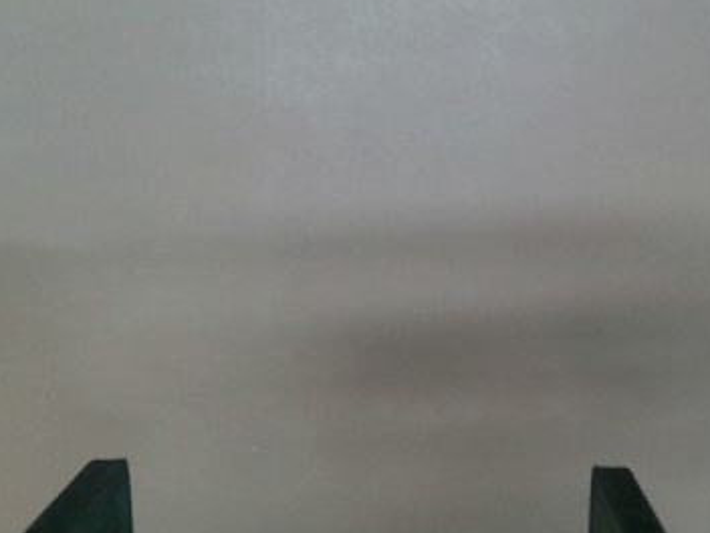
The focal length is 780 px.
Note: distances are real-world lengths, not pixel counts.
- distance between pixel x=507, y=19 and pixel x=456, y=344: 23 cm.
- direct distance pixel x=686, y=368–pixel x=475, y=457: 16 cm.
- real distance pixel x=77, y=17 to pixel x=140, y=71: 6 cm.
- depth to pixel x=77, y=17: 54 cm.
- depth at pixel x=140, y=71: 54 cm.
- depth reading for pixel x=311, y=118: 53 cm.
